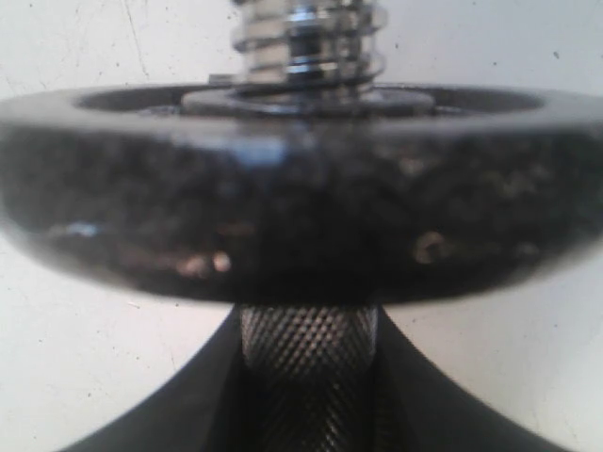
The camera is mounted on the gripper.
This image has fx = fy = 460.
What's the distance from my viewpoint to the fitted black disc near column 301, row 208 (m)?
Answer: 0.06
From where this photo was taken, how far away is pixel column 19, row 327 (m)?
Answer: 0.17
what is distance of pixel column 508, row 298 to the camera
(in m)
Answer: 0.15
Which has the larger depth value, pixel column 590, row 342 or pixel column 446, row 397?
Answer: pixel column 590, row 342
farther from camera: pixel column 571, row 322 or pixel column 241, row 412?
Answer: pixel column 571, row 322
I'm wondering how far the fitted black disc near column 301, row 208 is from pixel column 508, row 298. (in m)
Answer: 0.11
